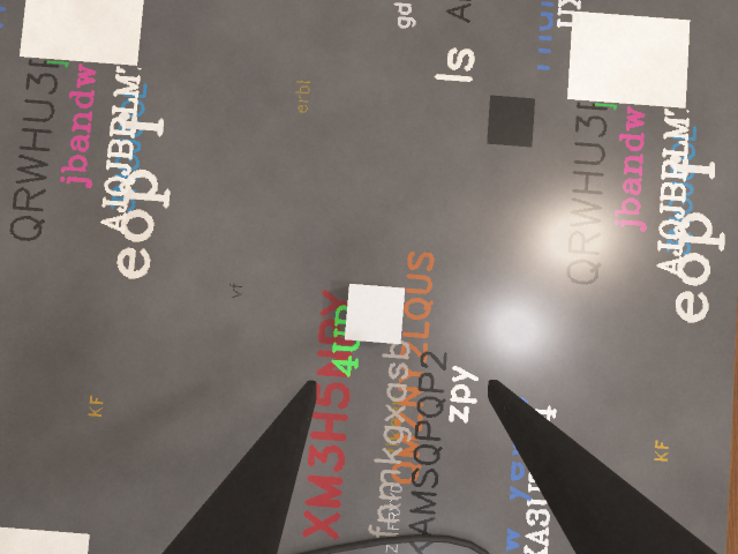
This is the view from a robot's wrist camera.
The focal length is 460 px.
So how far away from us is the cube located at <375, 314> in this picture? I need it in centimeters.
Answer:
Approximately 24.9 centimeters
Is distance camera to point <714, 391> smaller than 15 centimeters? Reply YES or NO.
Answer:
NO
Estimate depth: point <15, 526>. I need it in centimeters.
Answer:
Approximately 27.4 centimeters
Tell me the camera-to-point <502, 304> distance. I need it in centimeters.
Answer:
Approximately 28.0 centimeters
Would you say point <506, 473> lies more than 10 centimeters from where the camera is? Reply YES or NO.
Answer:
YES
